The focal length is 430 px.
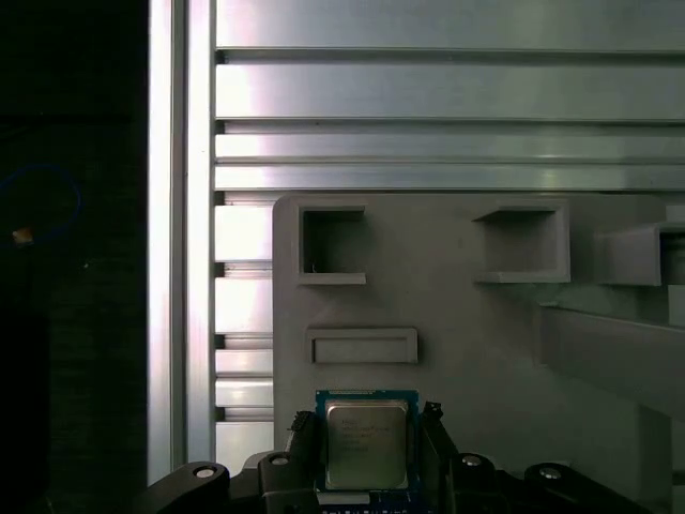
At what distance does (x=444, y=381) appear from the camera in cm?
22.9

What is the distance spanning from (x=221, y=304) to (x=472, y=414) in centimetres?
15.0

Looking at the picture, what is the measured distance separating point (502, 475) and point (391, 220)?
14.4 cm

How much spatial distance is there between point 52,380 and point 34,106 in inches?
27.75

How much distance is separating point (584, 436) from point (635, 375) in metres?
0.09

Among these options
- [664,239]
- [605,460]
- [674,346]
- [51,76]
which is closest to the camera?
[674,346]

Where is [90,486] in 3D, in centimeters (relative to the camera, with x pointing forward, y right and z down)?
(106.7, -63.8, 57.0)

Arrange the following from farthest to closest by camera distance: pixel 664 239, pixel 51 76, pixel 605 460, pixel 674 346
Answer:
pixel 51 76
pixel 605 460
pixel 664 239
pixel 674 346

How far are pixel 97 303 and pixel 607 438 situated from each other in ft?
3.73

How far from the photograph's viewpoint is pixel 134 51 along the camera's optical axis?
3.547 feet

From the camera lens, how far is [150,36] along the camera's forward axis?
237 millimetres

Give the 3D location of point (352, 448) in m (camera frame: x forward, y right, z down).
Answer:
(0.143, 0.004, 0.063)

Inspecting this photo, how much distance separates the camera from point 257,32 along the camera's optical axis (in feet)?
0.78

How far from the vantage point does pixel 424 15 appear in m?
0.24

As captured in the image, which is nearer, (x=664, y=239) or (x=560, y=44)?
(x=664, y=239)

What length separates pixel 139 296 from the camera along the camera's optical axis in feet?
3.52

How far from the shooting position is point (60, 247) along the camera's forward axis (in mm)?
1076

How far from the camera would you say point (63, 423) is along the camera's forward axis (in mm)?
1065

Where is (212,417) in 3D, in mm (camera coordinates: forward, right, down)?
(236, -72, 86)

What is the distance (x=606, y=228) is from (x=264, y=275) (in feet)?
0.63

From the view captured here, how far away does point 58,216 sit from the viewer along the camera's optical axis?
1077mm

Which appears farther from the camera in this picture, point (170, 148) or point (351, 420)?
point (170, 148)

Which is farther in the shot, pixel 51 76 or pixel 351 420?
pixel 51 76
